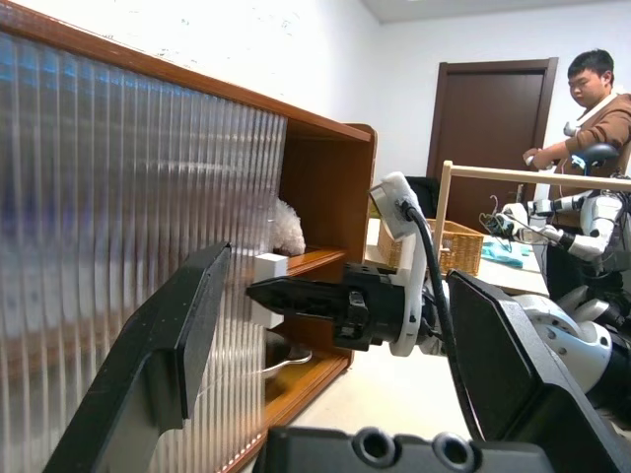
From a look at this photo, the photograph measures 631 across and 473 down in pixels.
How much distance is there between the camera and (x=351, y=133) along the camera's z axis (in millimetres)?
462

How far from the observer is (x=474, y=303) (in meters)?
0.10

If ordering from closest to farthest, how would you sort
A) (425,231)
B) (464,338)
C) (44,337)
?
(464,338)
(44,337)
(425,231)

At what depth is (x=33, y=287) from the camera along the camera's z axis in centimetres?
18.4

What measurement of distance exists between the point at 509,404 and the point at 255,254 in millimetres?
262

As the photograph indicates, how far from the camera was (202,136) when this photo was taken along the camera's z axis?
25.8cm

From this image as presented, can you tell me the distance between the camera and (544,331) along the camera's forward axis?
29.1 centimetres

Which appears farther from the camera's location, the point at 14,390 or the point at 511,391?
the point at 14,390

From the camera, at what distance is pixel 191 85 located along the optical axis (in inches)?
9.30

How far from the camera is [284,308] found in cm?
30.2

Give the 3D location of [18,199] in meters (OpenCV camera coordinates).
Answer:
(-0.134, -0.018, 0.173)

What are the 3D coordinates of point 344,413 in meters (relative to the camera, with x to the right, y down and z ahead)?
(0.035, 0.213, 0.470)

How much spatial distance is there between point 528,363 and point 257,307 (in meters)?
0.27

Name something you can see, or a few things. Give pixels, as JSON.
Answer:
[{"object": "person", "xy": [592, 109]}]

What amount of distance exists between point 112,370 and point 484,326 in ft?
0.25

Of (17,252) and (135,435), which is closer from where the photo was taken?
(135,435)

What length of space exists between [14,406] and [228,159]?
189 millimetres

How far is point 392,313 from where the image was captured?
0.901 ft
